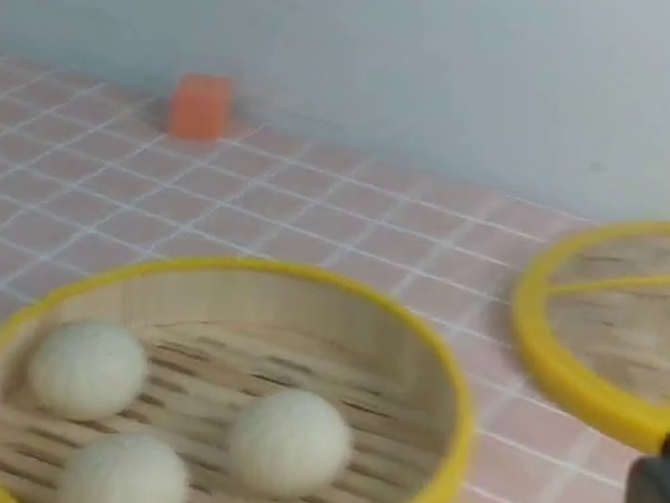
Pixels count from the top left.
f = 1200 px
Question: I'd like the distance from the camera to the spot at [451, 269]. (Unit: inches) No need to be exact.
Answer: Approximately 29 in

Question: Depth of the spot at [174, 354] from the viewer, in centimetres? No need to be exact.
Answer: Approximately 60 cm

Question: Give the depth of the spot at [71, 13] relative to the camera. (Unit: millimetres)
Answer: Approximately 973 mm

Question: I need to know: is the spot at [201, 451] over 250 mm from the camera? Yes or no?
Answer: Yes

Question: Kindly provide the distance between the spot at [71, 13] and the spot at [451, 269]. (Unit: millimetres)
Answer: Approximately 418 mm

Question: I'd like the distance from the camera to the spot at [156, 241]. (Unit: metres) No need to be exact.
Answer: Approximately 0.76 m

